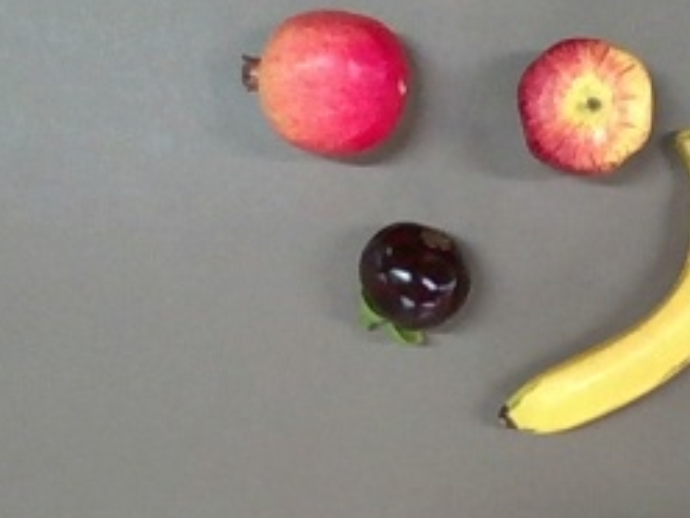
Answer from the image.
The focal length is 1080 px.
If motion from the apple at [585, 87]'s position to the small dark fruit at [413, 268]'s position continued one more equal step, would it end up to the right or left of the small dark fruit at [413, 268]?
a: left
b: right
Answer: a
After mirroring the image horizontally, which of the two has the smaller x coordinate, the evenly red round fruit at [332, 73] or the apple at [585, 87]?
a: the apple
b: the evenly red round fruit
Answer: a
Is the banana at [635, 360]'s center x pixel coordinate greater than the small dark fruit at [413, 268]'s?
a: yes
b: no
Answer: a
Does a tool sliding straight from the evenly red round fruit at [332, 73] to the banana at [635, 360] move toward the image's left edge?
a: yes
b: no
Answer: b
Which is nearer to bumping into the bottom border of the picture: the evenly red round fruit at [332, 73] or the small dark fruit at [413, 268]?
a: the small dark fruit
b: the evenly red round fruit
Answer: a
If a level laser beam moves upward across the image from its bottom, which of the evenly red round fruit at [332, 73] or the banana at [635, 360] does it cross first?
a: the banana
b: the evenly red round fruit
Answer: a
